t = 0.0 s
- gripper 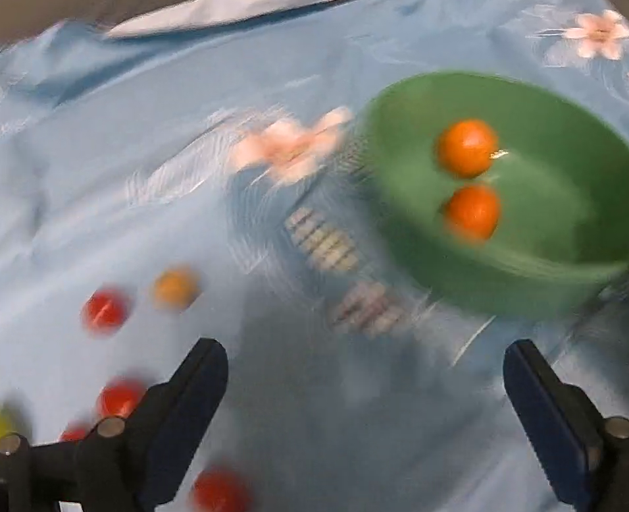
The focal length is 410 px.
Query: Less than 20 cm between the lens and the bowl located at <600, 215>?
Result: No
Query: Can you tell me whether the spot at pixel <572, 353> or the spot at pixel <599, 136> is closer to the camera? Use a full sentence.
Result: Measured from the camera, the closer of the spot at pixel <572, 353> and the spot at pixel <599, 136> is the spot at pixel <572, 353>.
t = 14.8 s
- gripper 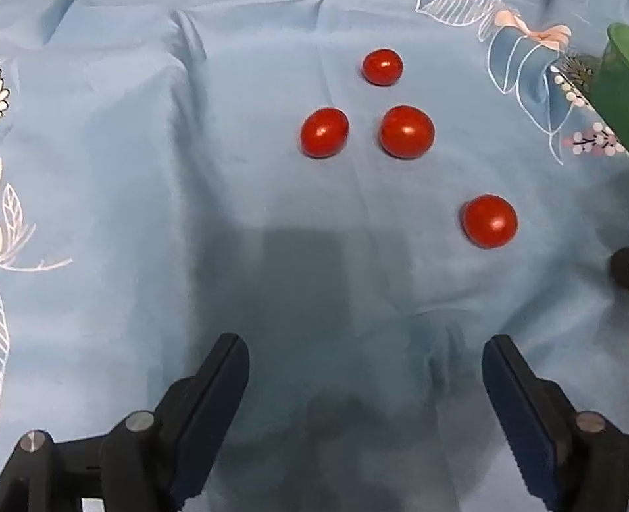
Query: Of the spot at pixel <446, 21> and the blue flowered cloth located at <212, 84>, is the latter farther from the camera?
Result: No
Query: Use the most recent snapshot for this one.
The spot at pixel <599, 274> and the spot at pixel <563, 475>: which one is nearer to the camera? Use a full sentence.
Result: Of the two, the spot at pixel <599, 274> and the spot at pixel <563, 475>, the one nearest the camera is the spot at pixel <563, 475>.
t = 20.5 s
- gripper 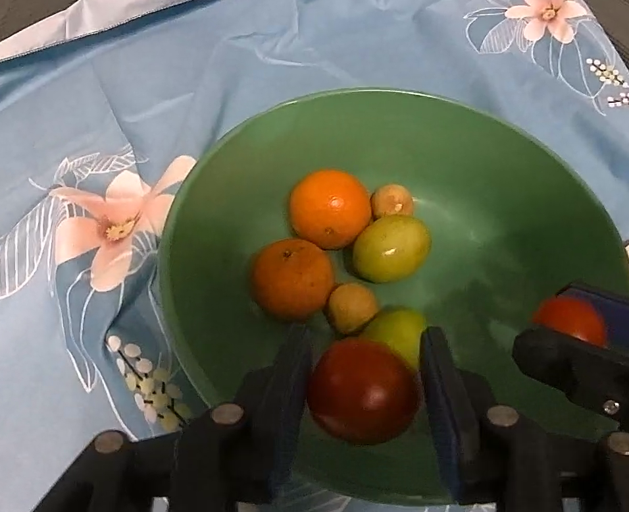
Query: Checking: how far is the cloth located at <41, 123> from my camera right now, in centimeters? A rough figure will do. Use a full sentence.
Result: The distance between the camera and the cloth located at <41, 123> comes out to 31 cm.
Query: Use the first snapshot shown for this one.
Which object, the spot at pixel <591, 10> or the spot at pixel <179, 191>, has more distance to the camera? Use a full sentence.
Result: Of the pair the spot at pixel <591, 10> and the spot at pixel <179, 191>, the one farther out is the spot at pixel <591, 10>.
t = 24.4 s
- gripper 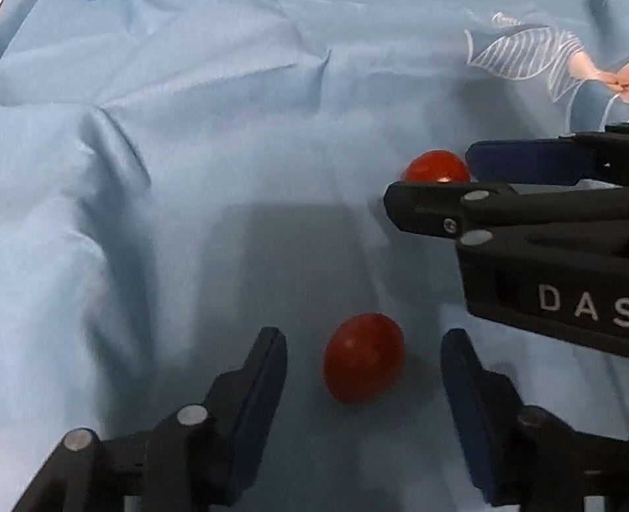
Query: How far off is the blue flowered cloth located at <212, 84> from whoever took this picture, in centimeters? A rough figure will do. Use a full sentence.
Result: From the viewpoint of this photo, the blue flowered cloth located at <212, 84> is 17 cm away.
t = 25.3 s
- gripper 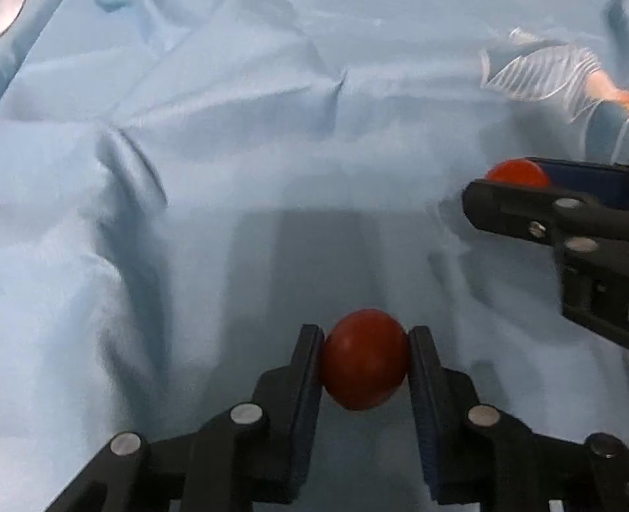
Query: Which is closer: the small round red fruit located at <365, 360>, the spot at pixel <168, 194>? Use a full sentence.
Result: When the small round red fruit located at <365, 360> and the spot at pixel <168, 194> are compared by distance to the camera, the closer is the small round red fruit located at <365, 360>.
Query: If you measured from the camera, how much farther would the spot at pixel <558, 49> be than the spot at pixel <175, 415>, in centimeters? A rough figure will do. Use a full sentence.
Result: The extra depth of the spot at pixel <558, 49> over the spot at pixel <175, 415> is 7 cm.
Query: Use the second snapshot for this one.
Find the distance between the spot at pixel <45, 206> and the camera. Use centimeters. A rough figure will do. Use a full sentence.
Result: The range from the camera to the spot at pixel <45, 206> is 19 cm.
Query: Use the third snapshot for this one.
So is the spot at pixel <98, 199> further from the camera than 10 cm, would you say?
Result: Yes
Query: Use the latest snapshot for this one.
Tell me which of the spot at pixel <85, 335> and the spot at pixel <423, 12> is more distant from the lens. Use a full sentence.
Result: Of the spot at pixel <85, 335> and the spot at pixel <423, 12>, the more distant from the viewpoint is the spot at pixel <423, 12>.
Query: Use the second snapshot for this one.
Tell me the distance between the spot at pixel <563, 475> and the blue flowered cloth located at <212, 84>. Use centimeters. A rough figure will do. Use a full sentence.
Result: The real-world distance between the spot at pixel <563, 475> and the blue flowered cloth located at <212, 84> is approximately 27 cm.
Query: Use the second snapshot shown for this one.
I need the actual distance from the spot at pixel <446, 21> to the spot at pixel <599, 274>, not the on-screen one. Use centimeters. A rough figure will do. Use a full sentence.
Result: The estimated distance from the spot at pixel <599, 274> to the spot at pixel <446, 21> is 24 cm.
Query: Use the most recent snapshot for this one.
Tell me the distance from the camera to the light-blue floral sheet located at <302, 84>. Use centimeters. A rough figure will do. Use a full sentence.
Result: Relative to the camera, the light-blue floral sheet located at <302, 84> sits at a depth of 18 cm.
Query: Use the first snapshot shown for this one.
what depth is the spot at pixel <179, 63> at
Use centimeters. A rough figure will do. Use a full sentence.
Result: From where the picture was taken, the spot at pixel <179, 63> is about 45 cm away.
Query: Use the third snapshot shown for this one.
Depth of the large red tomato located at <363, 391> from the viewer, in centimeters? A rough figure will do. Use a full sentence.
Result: Seen from the camera, the large red tomato located at <363, 391> lies at a depth of 10 cm.
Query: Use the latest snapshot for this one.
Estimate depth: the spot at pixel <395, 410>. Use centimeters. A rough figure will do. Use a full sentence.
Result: The distance between the lens and the spot at pixel <395, 410> is 13 cm.
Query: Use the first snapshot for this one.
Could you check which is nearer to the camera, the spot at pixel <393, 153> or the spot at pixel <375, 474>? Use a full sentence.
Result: The nearer to the camera, of the spot at pixel <393, 153> and the spot at pixel <375, 474>, is the spot at pixel <375, 474>.
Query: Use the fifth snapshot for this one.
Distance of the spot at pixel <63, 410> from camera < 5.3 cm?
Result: No
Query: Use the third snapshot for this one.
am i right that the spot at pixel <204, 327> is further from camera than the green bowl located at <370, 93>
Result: No
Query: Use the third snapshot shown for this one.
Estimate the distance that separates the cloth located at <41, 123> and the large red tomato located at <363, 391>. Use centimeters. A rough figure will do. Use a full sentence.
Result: The 3D distance between the cloth located at <41, 123> and the large red tomato located at <363, 391> comes to 38 cm.
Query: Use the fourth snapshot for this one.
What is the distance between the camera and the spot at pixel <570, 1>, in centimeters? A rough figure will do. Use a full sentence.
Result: The distance between the lens and the spot at pixel <570, 1> is 31 cm.
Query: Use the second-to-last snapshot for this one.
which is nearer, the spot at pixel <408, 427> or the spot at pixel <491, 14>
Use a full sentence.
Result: Measured from the camera, the closer of the spot at pixel <408, 427> and the spot at pixel <491, 14> is the spot at pixel <408, 427>.
